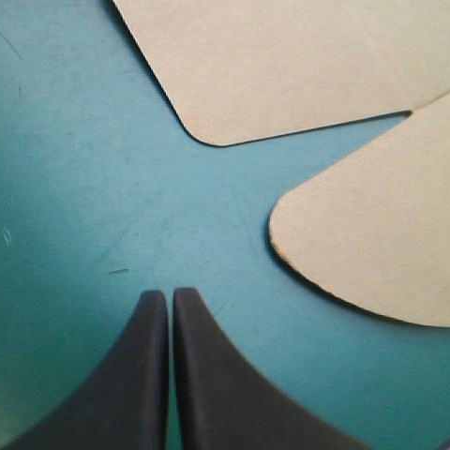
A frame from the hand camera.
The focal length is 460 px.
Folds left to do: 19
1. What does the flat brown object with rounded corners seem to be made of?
It seems to be made of cardboard.
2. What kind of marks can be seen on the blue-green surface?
It has small dark scratches and scuffs scattered across it.
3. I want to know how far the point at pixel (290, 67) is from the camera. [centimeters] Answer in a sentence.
Seen from the camera, the point at pixel (290, 67) lies at a depth of 23.0 centimeters.
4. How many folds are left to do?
19 folds
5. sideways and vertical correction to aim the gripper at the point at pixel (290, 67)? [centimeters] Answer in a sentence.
Getting the TCP in line with the point at pixel (290, 67) takes 6.1 centimeters right and 5.3 centimeters up.
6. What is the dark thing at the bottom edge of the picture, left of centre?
The gripper's two fingers
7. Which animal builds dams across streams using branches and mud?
The beaver builds dams from branches and mud.
